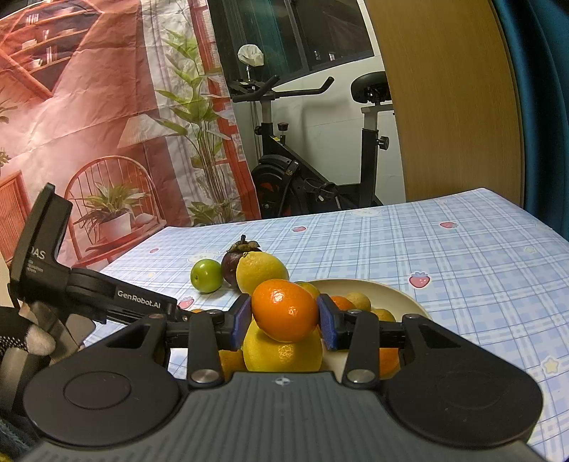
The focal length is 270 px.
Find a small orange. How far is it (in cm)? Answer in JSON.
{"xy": [285, 311], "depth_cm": 11.9}
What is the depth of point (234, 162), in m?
1.230
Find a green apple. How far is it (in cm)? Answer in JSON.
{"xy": [206, 278], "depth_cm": 32.0}
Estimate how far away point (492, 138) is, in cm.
39.2
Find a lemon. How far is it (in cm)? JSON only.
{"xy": [258, 267], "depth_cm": 26.4}
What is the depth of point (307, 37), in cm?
127.1
